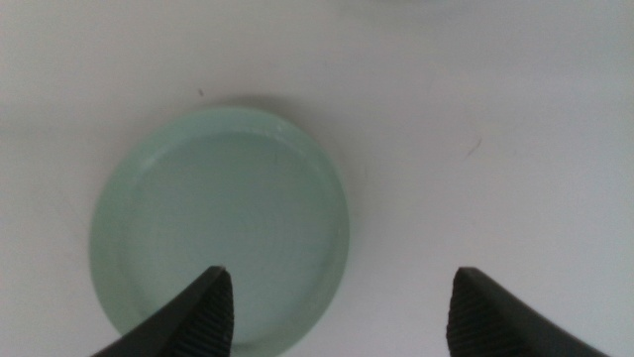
[INFO] the green bowl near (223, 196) side relative to gripper (left/right): Left
[INFO] depth reading for the green bowl: 33 centimeters
